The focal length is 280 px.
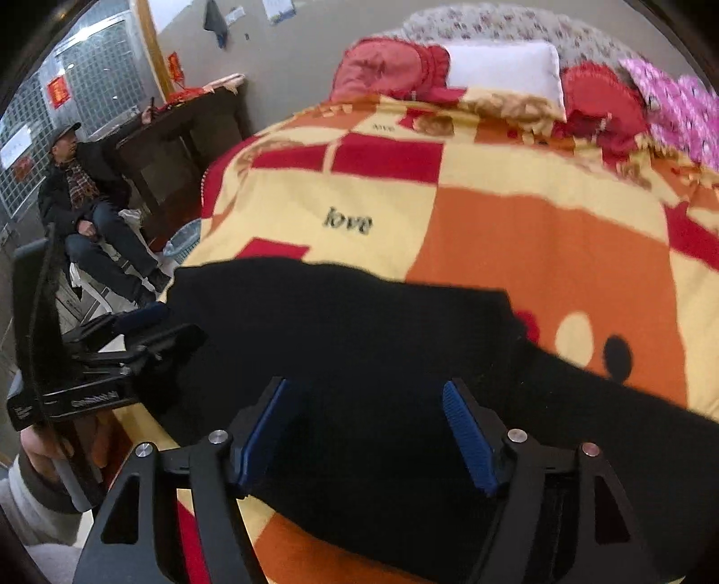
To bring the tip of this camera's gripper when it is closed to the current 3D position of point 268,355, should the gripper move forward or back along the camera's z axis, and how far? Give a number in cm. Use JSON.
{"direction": "forward", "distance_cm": 2.2}

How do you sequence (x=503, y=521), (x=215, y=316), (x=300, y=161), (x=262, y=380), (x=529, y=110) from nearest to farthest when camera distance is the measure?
1. (x=503, y=521)
2. (x=262, y=380)
3. (x=215, y=316)
4. (x=300, y=161)
5. (x=529, y=110)

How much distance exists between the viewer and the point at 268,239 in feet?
0.869

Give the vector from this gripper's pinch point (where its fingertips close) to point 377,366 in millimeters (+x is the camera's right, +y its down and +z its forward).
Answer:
(6, -8, 6)

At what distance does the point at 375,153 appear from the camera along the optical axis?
25.2cm

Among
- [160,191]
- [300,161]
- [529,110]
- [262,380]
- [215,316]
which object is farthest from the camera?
[160,191]

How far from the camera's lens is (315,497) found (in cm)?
10.3

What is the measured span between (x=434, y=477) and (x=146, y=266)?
4.856ft

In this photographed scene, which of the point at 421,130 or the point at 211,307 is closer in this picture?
the point at 211,307

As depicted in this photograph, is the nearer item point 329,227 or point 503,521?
point 503,521

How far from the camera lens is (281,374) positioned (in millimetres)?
143

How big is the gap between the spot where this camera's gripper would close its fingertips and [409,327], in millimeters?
39

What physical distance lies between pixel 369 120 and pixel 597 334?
0.650 m

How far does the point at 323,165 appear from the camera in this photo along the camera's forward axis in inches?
10.89

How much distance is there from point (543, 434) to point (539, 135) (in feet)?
2.279

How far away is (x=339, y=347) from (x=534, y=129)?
68.4cm

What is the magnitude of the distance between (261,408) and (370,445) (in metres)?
0.053

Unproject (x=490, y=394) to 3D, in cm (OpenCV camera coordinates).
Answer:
(5.9, 4.0, 11.5)

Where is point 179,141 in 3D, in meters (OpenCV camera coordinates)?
(-1.540, -1.402, 1.602)

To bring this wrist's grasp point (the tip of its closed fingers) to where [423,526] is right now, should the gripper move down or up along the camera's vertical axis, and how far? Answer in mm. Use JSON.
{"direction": "down", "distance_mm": 57}

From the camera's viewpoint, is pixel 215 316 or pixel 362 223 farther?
pixel 362 223

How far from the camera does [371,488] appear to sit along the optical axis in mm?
103

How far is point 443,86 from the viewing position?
1.733ft

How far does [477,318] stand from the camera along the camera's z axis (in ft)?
0.466

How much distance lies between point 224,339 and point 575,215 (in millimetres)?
281

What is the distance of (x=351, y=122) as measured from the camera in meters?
0.552

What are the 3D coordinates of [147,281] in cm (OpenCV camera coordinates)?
(-110.5, -13.9, 108.2)
